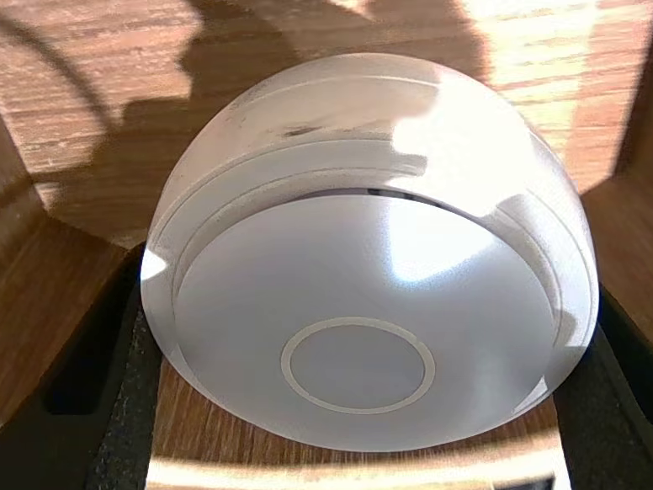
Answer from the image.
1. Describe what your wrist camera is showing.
A glossy, round white item, like a bowl or dish, sits between two dark gripper fingers. Around it are the brown wood-grain surfaces of what looks like a drawer or box, with bright light and dark shadows falling across them.
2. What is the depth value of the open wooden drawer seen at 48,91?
Roughly 217mm
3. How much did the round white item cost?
I can't tell its price from the photo.
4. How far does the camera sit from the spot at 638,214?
Roughly 220mm
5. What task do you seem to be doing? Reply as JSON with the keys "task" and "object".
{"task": "picking up or putting down an object in a wooden compartment", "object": "round white bowl-like item"}
